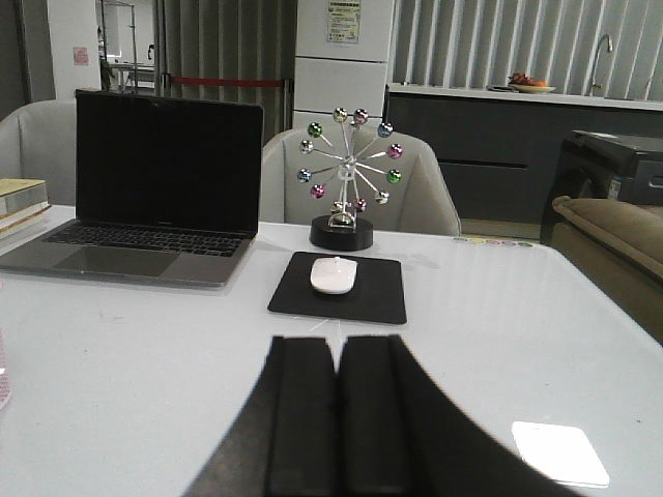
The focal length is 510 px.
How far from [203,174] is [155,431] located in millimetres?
502

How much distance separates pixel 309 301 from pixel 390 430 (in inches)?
21.23

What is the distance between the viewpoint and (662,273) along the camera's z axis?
1151 mm

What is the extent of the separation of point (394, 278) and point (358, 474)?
0.65m

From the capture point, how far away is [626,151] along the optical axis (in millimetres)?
1746

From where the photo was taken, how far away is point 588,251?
4.869ft

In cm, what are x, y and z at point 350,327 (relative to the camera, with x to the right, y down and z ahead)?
(2.5, 10.3, 57.5)

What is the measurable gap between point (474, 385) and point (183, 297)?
34.6 cm

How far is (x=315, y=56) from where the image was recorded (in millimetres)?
3274

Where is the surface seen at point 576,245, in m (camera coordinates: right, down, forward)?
(0.752, 0.028, 1.557)

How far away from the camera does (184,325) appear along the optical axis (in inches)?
21.83

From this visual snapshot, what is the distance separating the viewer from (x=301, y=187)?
1086 mm

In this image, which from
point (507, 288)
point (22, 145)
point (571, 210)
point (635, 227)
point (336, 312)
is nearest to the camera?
point (336, 312)

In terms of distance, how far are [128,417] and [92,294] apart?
0.806ft

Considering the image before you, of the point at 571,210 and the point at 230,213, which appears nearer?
the point at 230,213

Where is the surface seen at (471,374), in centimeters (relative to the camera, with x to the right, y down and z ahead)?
(14.0, 13.5, 50.1)

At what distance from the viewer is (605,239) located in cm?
141.1

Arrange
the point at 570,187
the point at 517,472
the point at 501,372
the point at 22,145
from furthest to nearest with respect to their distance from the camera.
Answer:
the point at 570,187, the point at 22,145, the point at 501,372, the point at 517,472

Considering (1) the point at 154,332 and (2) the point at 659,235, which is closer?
(1) the point at 154,332

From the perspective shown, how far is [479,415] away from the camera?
440 mm

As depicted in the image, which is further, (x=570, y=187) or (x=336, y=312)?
(x=570, y=187)

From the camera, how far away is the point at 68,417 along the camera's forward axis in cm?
40.4

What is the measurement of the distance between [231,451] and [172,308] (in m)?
0.54
